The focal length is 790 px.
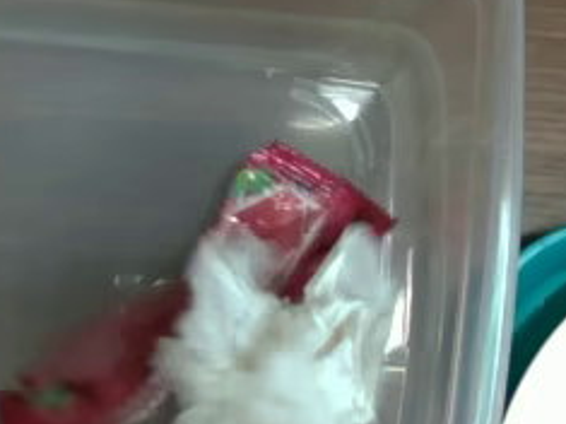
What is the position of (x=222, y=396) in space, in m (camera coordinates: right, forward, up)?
(-0.018, 0.228, -0.054)

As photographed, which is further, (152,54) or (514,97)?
(152,54)

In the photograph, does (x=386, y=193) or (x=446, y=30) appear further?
(x=386, y=193)

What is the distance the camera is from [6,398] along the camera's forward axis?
23.0 cm

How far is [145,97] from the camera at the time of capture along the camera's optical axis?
282mm

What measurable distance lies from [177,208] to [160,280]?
26mm

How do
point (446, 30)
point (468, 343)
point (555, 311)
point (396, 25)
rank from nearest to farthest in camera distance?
1. point (468, 343)
2. point (446, 30)
3. point (396, 25)
4. point (555, 311)

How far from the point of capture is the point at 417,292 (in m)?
0.272

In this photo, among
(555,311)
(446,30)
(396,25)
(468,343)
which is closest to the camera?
(468,343)

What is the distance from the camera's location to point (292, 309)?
0.754 ft

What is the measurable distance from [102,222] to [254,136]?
6.2cm

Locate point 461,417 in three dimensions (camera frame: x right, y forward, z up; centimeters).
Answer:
(3.9, 17.1, -4.5)

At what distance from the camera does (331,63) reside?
282 mm

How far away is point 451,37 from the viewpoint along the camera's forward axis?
0.642 feet

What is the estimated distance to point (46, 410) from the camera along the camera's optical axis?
0.226 metres

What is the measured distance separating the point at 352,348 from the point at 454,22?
9.7 centimetres

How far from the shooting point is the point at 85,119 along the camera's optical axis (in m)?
0.281

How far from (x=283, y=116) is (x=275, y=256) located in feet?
0.226

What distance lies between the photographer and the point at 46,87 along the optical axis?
28.2cm

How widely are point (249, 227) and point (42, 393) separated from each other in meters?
0.081

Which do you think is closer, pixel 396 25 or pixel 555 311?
pixel 396 25

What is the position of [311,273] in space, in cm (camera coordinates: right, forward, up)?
(0.8, 23.2, -1.8)

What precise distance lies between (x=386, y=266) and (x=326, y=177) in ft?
0.108
